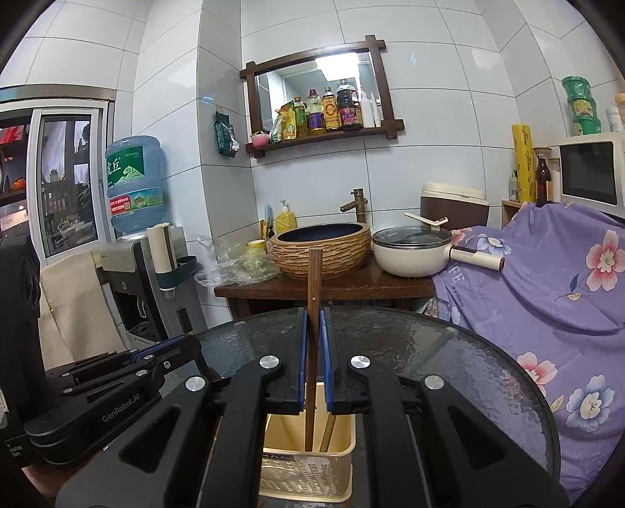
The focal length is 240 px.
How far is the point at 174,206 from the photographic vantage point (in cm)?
90.5

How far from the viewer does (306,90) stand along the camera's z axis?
1.015 metres

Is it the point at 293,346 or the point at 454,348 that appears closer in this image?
the point at 293,346

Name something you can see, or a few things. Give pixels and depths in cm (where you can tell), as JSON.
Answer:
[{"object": "purple floral cloth", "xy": [547, 293]}, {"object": "brown wooden utensil handle", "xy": [315, 274], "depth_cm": 12.2}]

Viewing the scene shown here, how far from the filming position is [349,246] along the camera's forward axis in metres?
0.784

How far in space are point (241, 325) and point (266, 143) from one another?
0.844 metres

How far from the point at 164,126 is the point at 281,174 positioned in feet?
2.104

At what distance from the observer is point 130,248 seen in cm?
66.2

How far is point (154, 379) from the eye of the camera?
9.4 cm

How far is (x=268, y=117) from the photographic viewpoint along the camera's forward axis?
110.8 centimetres

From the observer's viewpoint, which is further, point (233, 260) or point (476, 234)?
point (233, 260)

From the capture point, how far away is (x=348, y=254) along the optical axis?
79.3 centimetres

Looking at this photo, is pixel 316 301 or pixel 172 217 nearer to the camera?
pixel 316 301

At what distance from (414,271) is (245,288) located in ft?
1.930

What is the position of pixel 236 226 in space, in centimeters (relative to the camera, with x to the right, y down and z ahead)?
(-34.7, -11.7, 106.5)

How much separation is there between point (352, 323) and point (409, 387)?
0.497m

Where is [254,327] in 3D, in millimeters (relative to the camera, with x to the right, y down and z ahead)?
(-153, 199, 604)

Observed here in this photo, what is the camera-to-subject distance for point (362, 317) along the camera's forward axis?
0.572 meters
